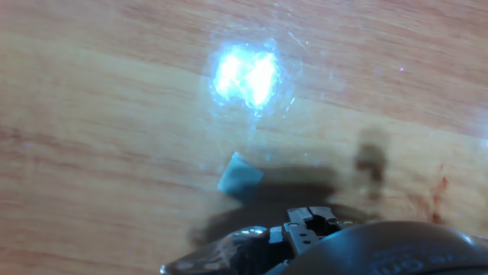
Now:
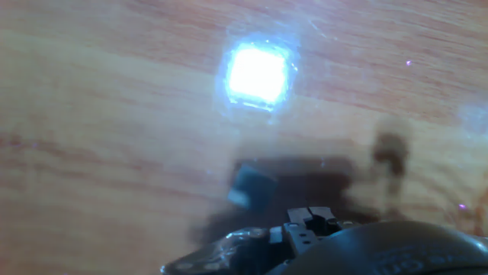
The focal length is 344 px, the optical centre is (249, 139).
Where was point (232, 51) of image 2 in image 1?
[217, 53]
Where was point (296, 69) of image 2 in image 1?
[273, 69]
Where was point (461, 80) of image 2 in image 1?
[417, 80]
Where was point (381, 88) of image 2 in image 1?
[348, 87]
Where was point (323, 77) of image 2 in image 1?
[297, 77]
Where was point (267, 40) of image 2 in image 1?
[247, 44]
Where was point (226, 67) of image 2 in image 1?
[210, 68]
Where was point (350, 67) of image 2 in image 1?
[320, 68]
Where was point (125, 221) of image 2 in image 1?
[118, 208]
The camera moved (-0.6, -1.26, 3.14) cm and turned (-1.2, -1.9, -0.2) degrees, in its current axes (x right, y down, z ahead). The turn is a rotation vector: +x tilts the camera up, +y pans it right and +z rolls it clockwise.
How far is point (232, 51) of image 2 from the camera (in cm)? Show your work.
In image 1: (217, 53)
Lens distortion: small
With the camera's turn undone = (217, 53) rotated by (1.2, 1.9, 0.2) degrees = (229, 45)
Shift in y = 45 - 51 = -6 px, too small to triangulate
Estimated depth ≈ 27.5 cm
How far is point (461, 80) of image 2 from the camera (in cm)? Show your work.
In image 1: (417, 80)
Lens distortion: small
With the camera's turn undone = (417, 80) rotated by (1.2, 1.9, 0.2) degrees = (432, 72)
Shift in x = 432 - 461 = -29 px
Pixels from centre = 432 - 249 = 183 px
Depth = (focal length · move right - pixels from centre · move ahead) / shift = (344 · (-0.6) - 183 · 3.14) / (-29) = (-206.4 - 574.62) / (-29) = -781.02 / (-29) = 26.9 cm
